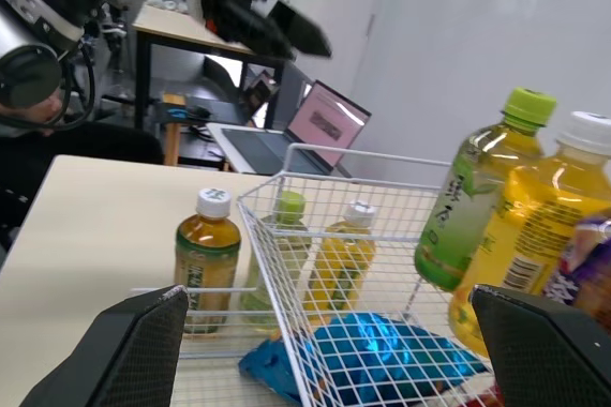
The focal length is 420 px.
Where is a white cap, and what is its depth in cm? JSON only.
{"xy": [591, 133], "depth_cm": 21.8}
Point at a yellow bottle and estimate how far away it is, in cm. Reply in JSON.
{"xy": [548, 195], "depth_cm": 22.7}
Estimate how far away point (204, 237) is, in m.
0.377
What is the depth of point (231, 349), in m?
0.418
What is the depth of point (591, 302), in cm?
19.0
